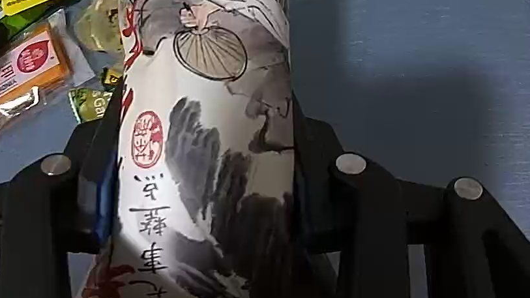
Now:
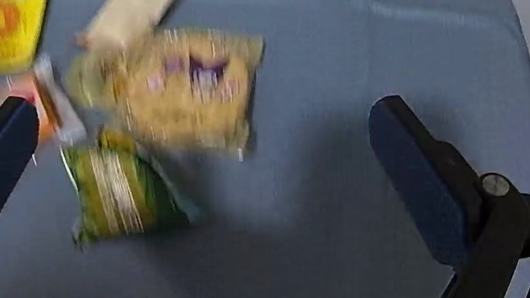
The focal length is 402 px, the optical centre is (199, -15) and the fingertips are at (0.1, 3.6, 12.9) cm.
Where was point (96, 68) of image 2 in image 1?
[103, 14]
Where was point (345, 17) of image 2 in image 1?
out of view
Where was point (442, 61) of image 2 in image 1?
[444, 7]
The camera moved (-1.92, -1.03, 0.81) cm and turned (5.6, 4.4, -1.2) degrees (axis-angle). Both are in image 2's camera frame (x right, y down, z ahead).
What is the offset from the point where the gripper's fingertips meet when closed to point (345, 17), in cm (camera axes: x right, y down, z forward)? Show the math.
Same point in image 1: out of view, so can't triangulate
Depth by eye ≈ 27.3 cm
Right of the camera ≈ 10.4 cm
Down from the camera ≈ 2.3 cm
From the fingertips = (right, down, depth) − fingertips = (10.4, 2.3, 27.3) − (0.1, 3.6, 12.9) = (10.3, -1.3, 14.4) cm
Between the fingers? no
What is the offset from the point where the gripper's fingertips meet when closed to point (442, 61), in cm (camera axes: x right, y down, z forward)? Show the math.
Same point in image 1: (444, 7)
Lens distortion: too large to triangulate
Depth by eye ≈ 22.6 cm
Right of the camera ≈ 16.0 cm
Down from the camera ≈ 5.0 cm
From the fingertips = (right, down, depth) − fingertips = (16.0, 5.0, 22.6) − (0.1, 3.6, 12.9) = (15.9, 1.4, 9.7) cm
Between the fingers? no
